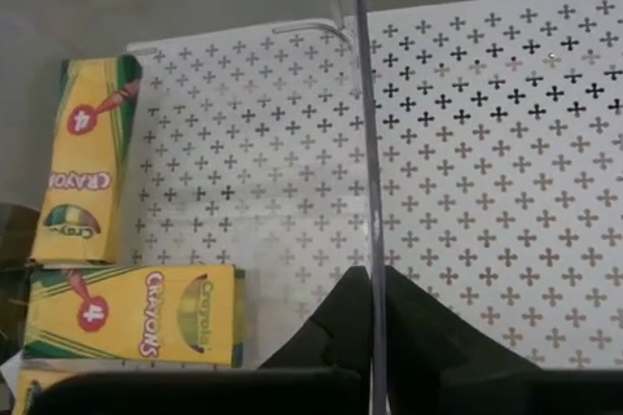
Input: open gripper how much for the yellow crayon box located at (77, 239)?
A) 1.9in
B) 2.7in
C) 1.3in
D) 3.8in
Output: C) 1.3in
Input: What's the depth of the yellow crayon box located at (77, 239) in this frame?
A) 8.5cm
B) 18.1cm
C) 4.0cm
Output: B) 18.1cm
